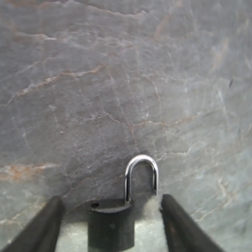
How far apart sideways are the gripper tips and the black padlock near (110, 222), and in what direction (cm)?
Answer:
right by 0.2
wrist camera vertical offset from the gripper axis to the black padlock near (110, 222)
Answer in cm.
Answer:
down by 0.3
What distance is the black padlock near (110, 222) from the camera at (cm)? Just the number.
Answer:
8.8
